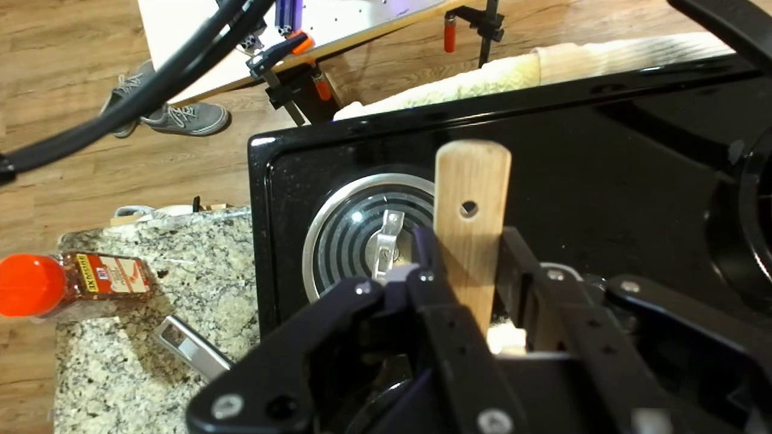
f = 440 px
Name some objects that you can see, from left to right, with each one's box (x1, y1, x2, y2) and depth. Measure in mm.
1. spice bottle: [0, 251, 151, 322], 406 mm
2. gray shoe: [100, 60, 155, 138], 1376 mm
3. gray shoe: [141, 102, 230, 136], 1389 mm
4. silver metal object: [154, 315, 233, 380], 339 mm
5. black stove: [248, 55, 772, 334], 431 mm
6. silver metal object: [262, 70, 305, 126], 683 mm
7. silver metal object: [302, 173, 434, 302], 444 mm
8. glass pot lid: [302, 173, 434, 302], 441 mm
9. white towel: [334, 32, 733, 120], 519 mm
10. silver metal object: [365, 230, 413, 270], 427 mm
11. silver metal object: [372, 210, 405, 283], 417 mm

